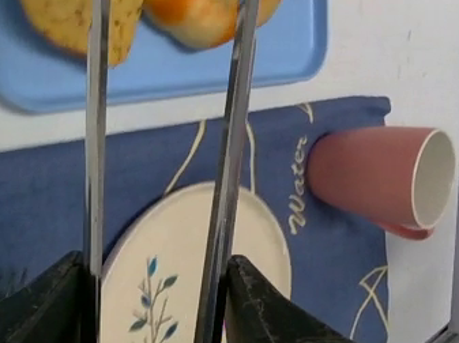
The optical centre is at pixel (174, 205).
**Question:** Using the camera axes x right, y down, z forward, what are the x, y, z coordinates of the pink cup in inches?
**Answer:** (6.6, -1.0, 16.3)

